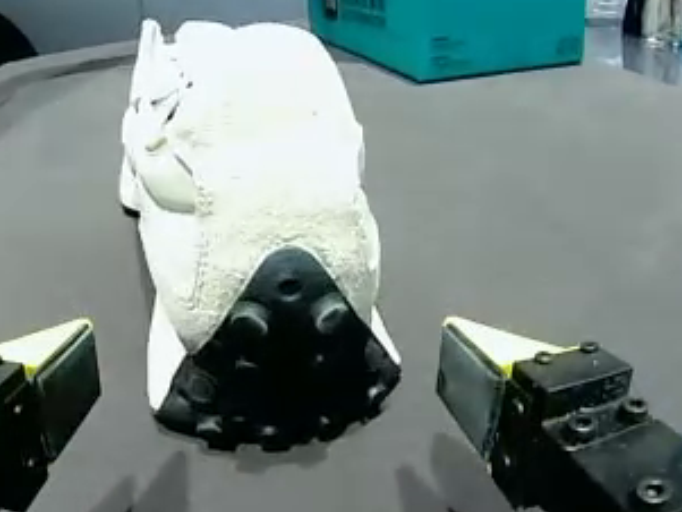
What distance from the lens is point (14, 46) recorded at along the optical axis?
76.91 inches

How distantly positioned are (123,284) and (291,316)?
0.475 ft

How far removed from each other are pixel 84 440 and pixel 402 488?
0.110 metres

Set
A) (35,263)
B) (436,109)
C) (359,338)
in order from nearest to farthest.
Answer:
(359,338)
(35,263)
(436,109)

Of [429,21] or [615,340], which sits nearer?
[615,340]

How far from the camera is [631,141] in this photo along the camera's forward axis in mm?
366

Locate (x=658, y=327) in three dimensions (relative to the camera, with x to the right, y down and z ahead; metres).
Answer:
(0.150, 0.041, 0.190)

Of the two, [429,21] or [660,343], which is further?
[429,21]

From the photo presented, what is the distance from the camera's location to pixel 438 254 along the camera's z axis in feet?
0.816

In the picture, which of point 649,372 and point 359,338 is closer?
point 359,338

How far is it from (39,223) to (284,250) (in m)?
0.237

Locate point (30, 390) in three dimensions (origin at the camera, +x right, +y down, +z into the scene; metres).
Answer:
(-0.058, 0.029, 0.077)

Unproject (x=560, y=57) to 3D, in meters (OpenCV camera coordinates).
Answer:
(0.316, -0.255, 0.580)

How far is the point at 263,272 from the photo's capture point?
113mm

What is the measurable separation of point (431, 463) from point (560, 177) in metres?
0.240

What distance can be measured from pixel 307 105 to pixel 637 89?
0.572m

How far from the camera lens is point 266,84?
10.7cm

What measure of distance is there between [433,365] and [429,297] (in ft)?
0.139

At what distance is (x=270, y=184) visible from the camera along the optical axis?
0.111 metres

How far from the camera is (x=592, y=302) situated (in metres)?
0.210

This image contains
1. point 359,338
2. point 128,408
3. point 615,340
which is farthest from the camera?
point 615,340

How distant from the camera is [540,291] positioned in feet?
0.722

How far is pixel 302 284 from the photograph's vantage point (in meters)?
0.115
